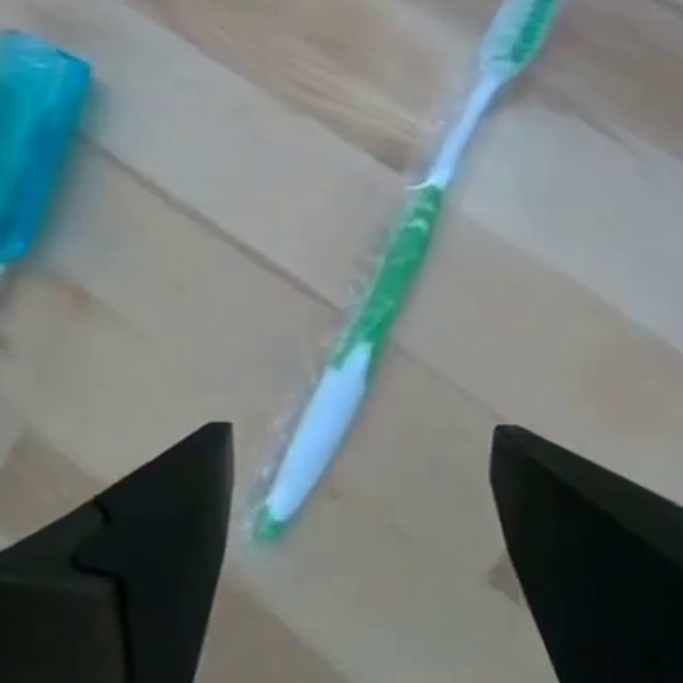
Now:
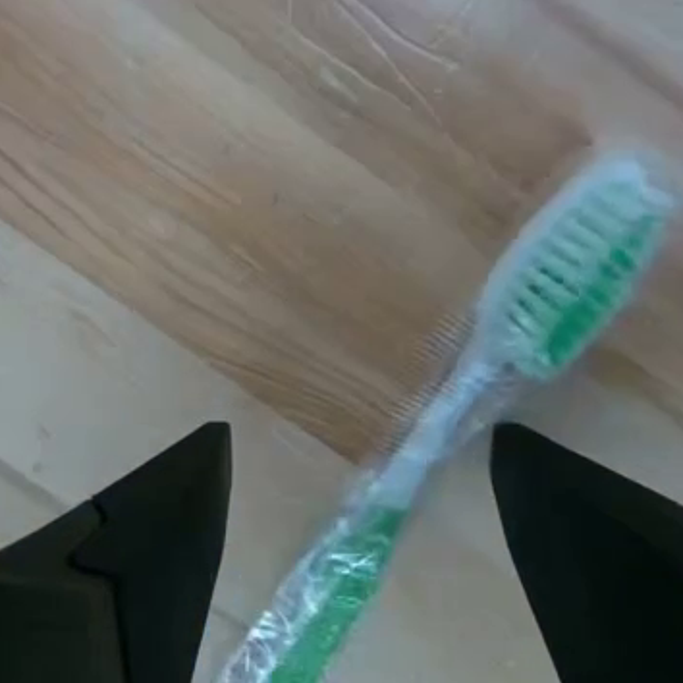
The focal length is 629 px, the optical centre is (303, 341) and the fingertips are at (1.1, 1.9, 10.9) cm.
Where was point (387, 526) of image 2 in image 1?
[432, 198]
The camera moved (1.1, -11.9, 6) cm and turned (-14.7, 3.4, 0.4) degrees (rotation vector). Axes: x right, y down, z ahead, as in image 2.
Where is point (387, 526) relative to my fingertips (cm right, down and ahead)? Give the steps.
In image 1: (432, 198)
Lens distortion: small
Without the rotation = (432, 198) rotated by (14.7, -3.4, -0.4) degrees = (402, 15)
Parallax in y = 15 - 526 = -511 px
Pixels from centre = 15 - 341 = -326 px
Depth = (focal length * move down - pixels from centre * move ahead) / parallax = (629 * (-11.9) - (-326) * 6) / (-511) = (-7485.1 - (-1956)) / (-511) = -5529.1 / (-511) = 10.8 cm
Right of the camera = (x - centre x) * depth / focal length = (387 - 303) * 10.8 / 629 = 1.4 cm
Down from the camera = (y - centre y) * depth / focal length = (526 - 341) * 10.8 / 629 = 3.2 cm
Offset = (right, down, depth) - fingertips = (1.4, 3.2, 10.8) - (1.1, 1.9, 10.9) = (0.3, 1.3, -0.1) cm
Between the fingers? maybe
